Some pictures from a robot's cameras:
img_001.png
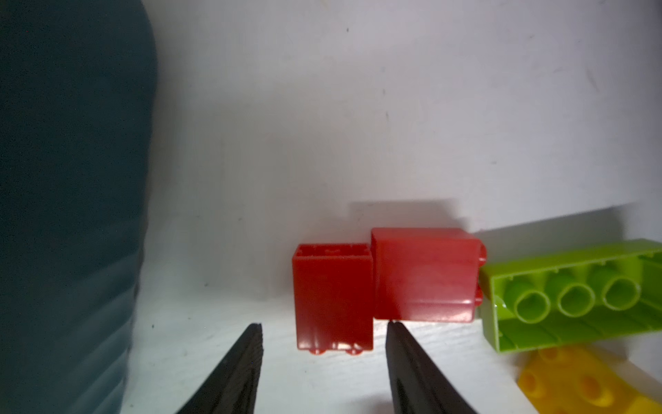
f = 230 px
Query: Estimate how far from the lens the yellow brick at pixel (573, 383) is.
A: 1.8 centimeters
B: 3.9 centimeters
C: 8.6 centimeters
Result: C
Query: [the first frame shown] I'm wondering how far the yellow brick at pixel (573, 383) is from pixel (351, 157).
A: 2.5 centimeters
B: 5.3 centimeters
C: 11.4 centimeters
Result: C
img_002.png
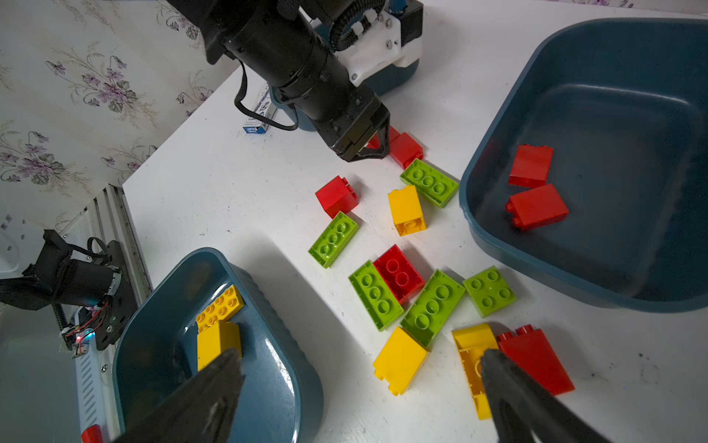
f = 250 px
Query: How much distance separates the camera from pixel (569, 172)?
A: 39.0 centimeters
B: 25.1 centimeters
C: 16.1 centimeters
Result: B
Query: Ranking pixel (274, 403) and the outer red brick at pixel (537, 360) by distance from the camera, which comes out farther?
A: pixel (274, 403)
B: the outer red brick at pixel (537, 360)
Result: A
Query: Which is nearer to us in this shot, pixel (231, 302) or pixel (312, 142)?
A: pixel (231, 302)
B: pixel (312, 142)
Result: A
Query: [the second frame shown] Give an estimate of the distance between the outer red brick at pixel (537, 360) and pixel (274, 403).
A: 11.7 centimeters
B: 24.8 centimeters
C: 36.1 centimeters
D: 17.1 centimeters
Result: B
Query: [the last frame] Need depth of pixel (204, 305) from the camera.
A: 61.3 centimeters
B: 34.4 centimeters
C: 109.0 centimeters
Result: B
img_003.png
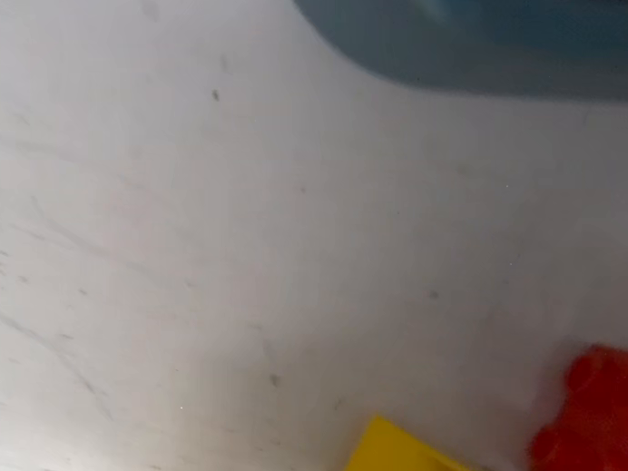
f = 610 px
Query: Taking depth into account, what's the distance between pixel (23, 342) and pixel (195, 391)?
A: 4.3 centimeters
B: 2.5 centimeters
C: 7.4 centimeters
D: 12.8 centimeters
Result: A
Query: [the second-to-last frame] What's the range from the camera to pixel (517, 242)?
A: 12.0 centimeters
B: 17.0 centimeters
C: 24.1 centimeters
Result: C
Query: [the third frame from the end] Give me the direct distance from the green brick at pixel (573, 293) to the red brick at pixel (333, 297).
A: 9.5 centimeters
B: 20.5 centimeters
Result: A
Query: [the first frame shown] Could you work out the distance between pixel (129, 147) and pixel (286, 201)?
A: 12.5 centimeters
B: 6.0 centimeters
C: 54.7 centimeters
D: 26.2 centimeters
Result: B
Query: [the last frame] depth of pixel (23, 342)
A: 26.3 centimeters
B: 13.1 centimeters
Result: B
